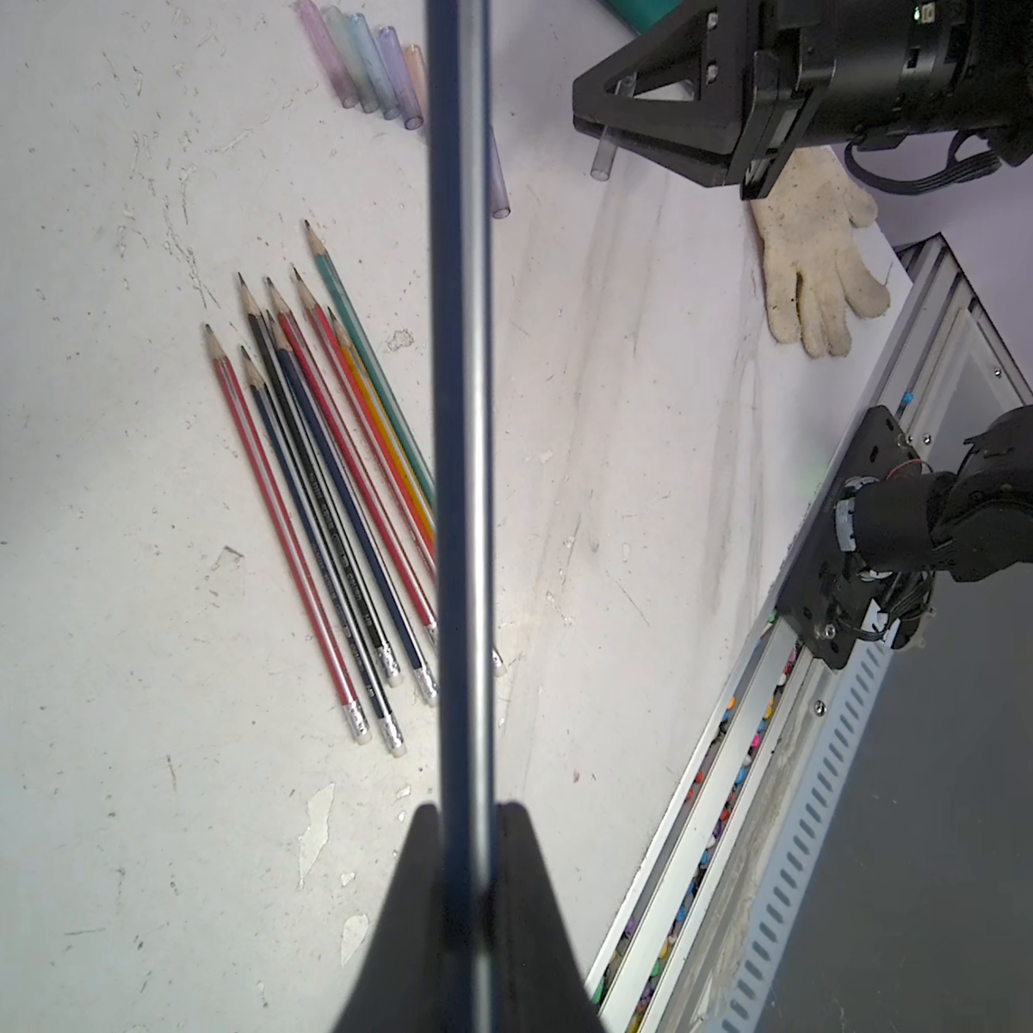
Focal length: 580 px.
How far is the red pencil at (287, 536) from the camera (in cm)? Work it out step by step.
True size ≈ 18.6 cm
Edge pixels: (207, 323), (365, 741)
Size in the image = sqrt((365 - 207)^2 + (741 - 323)^2) = 447 px
Distance from the camera = focal length * true size / size in the image = 580 * 18.6 / 447 = 24.1 cm
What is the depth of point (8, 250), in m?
0.225
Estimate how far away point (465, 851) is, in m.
0.070
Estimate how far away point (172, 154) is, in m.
0.256
